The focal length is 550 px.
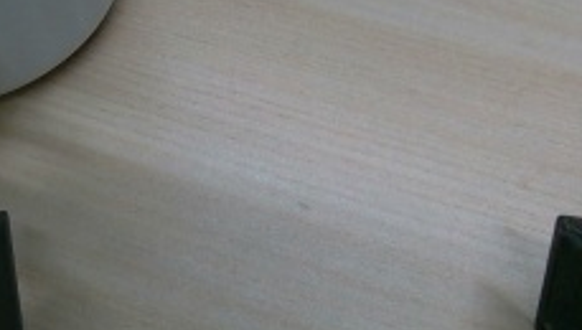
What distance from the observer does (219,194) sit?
0.368 feet

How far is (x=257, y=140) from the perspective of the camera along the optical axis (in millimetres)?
119

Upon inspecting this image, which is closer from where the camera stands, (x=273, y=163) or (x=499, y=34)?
(x=273, y=163)

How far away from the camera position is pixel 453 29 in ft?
0.459

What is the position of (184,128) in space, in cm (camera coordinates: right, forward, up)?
(-2.3, 11.9, 0.8)

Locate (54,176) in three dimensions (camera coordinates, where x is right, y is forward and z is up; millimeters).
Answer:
(-49, 110, -2)

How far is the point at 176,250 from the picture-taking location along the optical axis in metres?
0.105

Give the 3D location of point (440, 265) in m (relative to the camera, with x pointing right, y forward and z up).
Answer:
(0.028, 0.109, -0.019)

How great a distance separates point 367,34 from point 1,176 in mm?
89

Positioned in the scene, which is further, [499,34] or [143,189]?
[499,34]

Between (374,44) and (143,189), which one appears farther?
(374,44)

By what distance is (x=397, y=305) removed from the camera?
0.341ft

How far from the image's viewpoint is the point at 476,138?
0.408 feet

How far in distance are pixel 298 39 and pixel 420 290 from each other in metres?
0.065

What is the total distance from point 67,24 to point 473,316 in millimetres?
100

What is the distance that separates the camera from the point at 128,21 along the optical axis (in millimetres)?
133

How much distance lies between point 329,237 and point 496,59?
62mm

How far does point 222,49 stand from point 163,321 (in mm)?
65

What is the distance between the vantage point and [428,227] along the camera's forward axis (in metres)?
0.113

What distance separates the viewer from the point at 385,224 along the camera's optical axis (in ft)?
0.368
